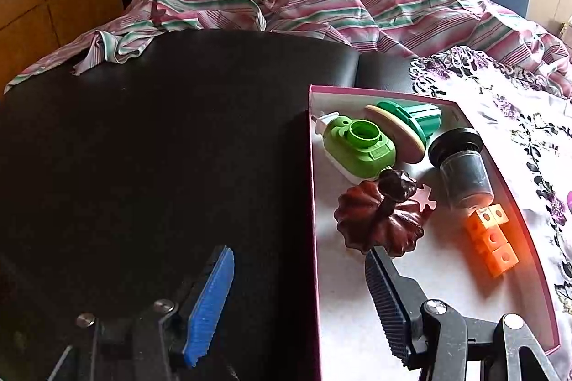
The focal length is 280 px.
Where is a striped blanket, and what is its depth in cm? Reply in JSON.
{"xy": [423, 15], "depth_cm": 58.6}
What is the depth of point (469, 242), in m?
0.20
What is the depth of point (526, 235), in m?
0.18
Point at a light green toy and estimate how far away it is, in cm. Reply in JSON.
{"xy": [357, 147], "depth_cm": 22.2}
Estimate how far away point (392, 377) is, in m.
0.14
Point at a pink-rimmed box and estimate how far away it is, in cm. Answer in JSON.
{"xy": [362, 380], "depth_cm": 13.8}
